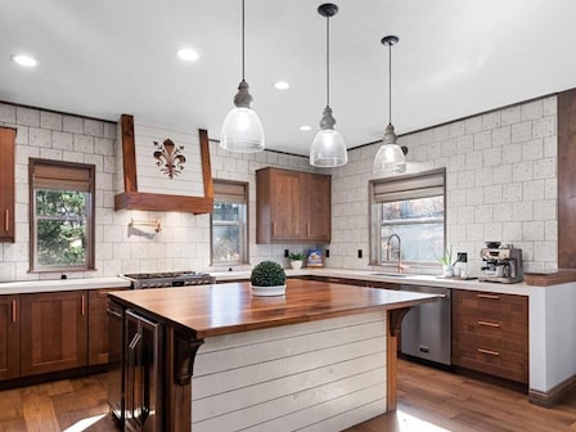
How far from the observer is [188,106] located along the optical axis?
4.09 metres

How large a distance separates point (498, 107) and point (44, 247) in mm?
4837

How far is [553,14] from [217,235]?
4.17 metres

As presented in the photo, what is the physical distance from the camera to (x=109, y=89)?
3688 millimetres

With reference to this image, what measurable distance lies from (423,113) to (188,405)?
3619mm

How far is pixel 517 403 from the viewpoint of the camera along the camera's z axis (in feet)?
9.69

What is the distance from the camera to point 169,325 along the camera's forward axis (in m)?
1.90

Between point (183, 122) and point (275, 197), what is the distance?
5.00ft

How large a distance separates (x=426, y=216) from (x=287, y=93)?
230 cm

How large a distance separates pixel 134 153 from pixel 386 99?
2.67m

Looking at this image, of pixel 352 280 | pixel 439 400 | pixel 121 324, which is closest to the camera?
pixel 121 324

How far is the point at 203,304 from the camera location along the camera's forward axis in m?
2.30

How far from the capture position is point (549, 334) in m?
2.98

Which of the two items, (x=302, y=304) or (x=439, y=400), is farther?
(x=439, y=400)

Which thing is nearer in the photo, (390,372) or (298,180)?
(390,372)

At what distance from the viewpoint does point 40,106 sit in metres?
4.18

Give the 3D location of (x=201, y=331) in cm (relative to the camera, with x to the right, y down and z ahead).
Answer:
(-35, 46, 158)

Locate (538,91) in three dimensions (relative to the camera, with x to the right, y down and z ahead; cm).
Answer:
(226, -111, 357)

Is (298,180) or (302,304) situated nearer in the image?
(302,304)

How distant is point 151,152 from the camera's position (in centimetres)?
453

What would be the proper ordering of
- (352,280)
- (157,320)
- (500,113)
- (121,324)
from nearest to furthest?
1. (157,320)
2. (121,324)
3. (500,113)
4. (352,280)

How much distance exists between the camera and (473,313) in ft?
11.6

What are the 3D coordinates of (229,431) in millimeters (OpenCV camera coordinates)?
(-315, 1166, 2087)
